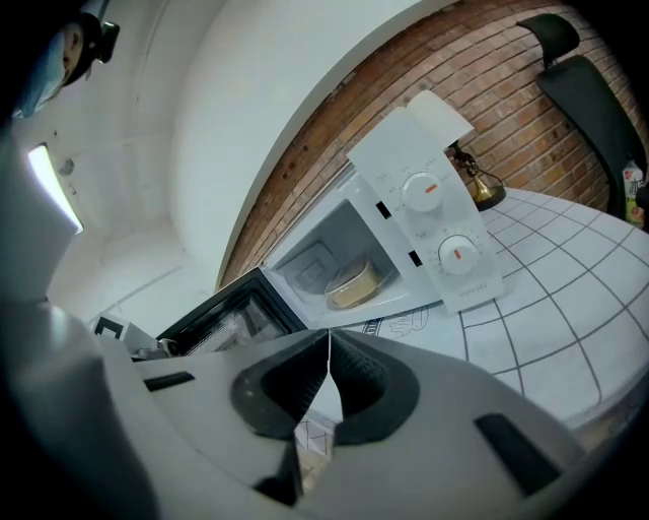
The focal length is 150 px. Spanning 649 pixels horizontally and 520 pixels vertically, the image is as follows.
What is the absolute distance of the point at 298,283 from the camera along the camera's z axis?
45.7cm

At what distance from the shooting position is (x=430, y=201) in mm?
119

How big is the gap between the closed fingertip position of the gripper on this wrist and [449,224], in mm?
159

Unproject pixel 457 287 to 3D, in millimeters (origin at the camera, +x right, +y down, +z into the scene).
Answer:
(159, 38, 151)

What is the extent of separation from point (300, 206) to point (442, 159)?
0.760 meters

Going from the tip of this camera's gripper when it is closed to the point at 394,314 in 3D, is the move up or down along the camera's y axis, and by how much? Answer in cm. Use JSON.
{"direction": "down", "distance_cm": 6.0}

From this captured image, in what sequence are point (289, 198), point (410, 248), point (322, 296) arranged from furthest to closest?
point (289, 198) > point (322, 296) > point (410, 248)

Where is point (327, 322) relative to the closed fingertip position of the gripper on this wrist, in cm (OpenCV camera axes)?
(0.7, 11.0, 25.5)

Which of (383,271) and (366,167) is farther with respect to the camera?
(383,271)

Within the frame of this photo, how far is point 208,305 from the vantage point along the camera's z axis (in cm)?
27.9

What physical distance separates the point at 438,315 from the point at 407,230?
15.3 cm

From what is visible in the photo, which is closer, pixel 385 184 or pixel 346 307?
pixel 385 184

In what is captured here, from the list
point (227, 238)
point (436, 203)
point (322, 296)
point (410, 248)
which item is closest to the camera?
point (436, 203)

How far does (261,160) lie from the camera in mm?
627

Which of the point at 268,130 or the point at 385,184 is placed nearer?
the point at 385,184

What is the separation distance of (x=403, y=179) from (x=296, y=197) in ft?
2.427

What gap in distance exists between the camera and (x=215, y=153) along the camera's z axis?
2.434 feet

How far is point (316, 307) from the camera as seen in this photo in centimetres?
42.8

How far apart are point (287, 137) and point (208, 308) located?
717 mm

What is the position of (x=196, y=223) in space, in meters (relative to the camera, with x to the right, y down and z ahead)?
(-1.377, -0.343, 1.307)

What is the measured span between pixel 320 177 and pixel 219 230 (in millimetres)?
954

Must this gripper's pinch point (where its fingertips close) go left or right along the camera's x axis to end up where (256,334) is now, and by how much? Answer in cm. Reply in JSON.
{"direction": "left", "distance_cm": 16.9}

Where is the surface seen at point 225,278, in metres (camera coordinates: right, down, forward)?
(-1.409, 0.308, 1.891)

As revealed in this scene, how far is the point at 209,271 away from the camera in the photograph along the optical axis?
5.612 ft

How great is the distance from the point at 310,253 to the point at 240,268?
1.293m

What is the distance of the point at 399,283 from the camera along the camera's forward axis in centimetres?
26.6

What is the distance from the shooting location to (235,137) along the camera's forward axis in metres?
0.622
